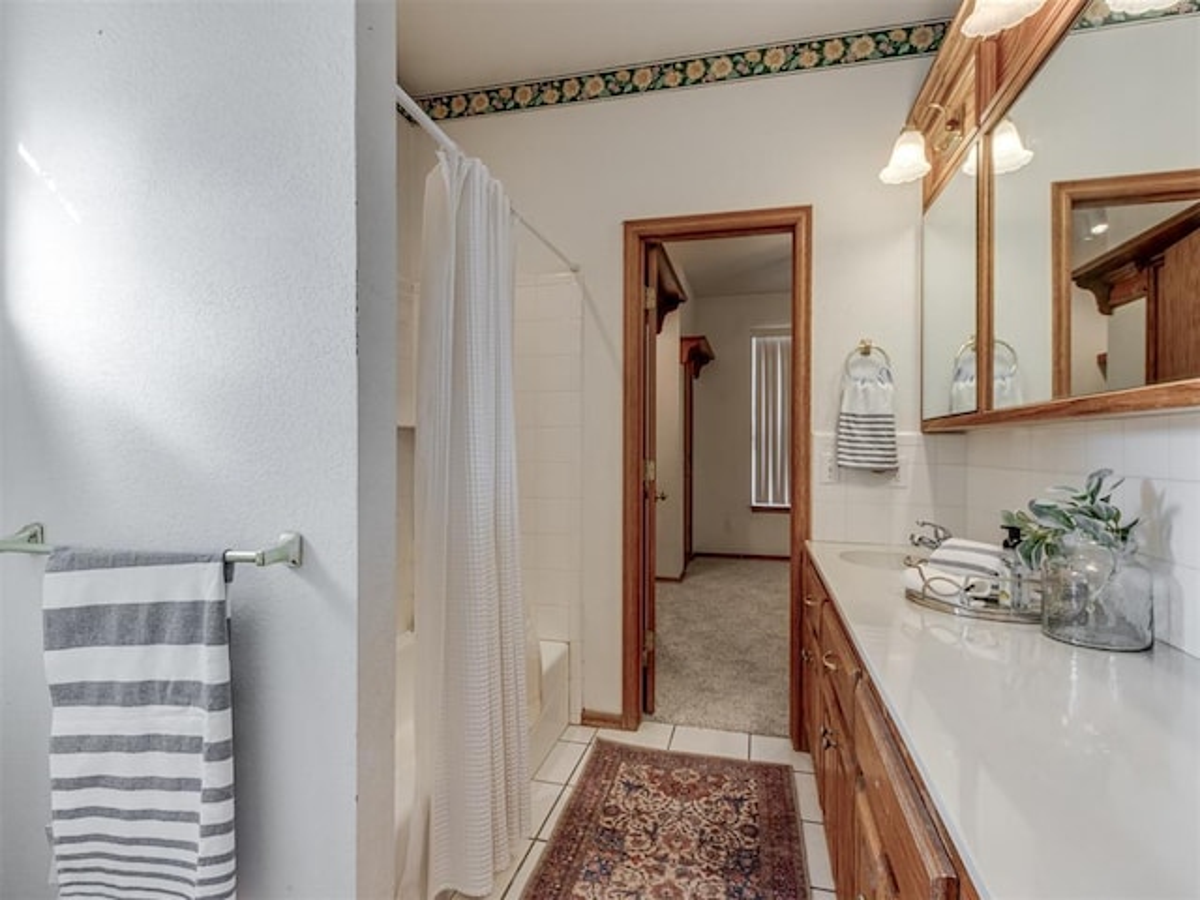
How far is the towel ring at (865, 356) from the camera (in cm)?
216.8
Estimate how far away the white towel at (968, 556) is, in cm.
134.8
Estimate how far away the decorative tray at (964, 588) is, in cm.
126.0
